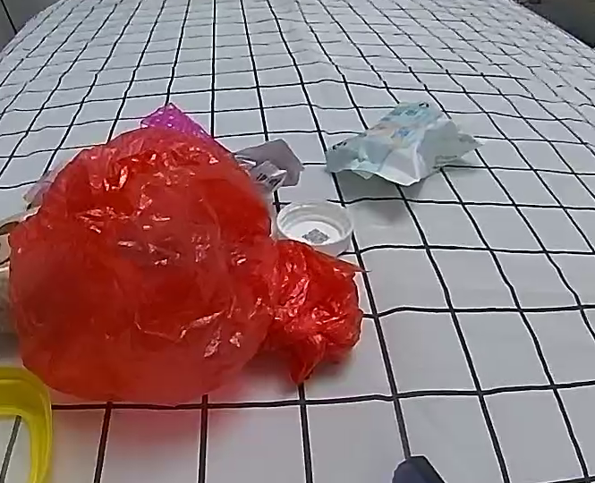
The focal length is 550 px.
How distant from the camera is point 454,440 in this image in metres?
0.201

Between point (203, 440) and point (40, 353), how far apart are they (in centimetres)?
6.9

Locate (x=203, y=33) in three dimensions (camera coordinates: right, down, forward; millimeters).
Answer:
(-101, -253, 624)

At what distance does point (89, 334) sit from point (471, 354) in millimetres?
164

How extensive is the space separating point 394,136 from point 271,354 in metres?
0.160

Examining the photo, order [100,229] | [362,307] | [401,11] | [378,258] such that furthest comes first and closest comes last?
1. [401,11]
2. [378,258]
3. [362,307]
4. [100,229]

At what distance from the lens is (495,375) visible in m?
0.228

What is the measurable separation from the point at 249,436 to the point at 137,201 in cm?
9.9

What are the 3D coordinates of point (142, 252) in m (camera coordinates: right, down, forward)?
(-0.044, 0.003, 0.154)

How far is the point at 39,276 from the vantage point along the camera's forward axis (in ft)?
0.534

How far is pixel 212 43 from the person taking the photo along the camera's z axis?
23.09 inches

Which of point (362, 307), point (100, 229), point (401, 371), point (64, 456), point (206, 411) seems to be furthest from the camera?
point (362, 307)

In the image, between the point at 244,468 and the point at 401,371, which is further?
the point at 401,371

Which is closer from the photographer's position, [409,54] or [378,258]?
[378,258]

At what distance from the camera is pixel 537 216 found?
1.087ft

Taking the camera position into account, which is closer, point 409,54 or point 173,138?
point 173,138

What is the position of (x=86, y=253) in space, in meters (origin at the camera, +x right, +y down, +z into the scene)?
(-0.062, 0.003, 0.155)

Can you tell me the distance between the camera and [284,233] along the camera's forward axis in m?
0.294

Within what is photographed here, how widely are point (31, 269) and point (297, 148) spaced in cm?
24.4

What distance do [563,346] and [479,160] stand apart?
0.176 metres

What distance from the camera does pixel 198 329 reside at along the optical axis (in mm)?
170

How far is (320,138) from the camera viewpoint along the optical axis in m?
0.393

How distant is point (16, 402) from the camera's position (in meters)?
0.196
